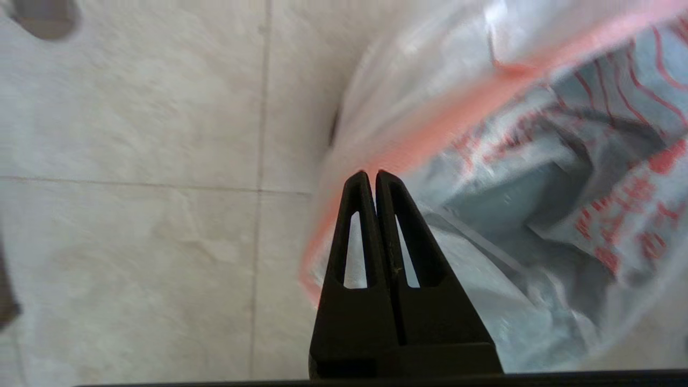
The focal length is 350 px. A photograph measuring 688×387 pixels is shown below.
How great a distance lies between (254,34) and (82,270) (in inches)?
14.99

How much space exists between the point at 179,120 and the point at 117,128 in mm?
73

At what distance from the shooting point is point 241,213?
1.527 ft

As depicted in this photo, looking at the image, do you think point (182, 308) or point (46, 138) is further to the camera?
point (182, 308)

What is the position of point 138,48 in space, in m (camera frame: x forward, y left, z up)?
(0.391, 0.232, 0.170)

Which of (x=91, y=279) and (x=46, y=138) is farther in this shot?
(x=91, y=279)

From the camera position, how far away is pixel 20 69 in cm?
37.8

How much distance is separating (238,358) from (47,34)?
48.4 centimetres

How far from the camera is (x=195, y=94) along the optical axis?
414 mm

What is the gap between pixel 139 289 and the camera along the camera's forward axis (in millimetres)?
479

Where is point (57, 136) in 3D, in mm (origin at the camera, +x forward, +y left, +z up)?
(404, 336, 73)

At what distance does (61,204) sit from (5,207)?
6.0cm

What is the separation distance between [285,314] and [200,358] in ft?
0.488

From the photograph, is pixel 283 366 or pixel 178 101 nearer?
pixel 178 101

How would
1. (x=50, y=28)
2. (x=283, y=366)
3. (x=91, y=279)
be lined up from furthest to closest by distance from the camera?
(x=283, y=366) > (x=91, y=279) > (x=50, y=28)

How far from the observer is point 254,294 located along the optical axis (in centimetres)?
50.8

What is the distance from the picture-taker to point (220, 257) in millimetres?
481

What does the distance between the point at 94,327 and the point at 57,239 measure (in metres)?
0.139

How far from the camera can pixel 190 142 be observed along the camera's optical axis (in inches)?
16.88

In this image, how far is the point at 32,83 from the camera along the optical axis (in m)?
0.384

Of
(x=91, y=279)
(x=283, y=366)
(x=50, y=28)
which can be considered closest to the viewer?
(x=50, y=28)

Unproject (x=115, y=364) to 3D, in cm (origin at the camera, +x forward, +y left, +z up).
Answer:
(51.1, 33.9, -24.7)

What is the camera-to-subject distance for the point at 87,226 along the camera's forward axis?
0.441 m
